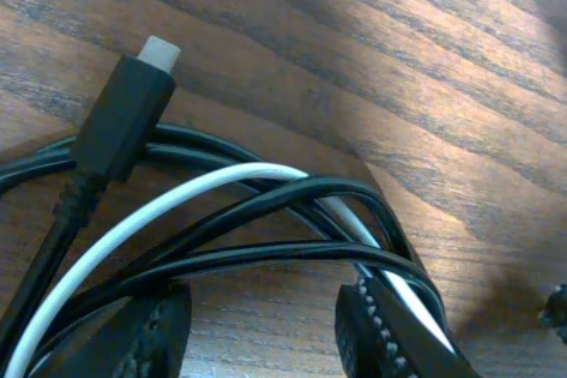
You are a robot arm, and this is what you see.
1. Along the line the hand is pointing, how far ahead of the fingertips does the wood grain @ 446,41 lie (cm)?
5.8 centimeters
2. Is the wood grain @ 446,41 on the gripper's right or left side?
right
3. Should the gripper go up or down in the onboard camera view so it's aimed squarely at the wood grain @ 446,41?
up
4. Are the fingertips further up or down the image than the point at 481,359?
up
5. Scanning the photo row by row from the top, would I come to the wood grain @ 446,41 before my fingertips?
yes
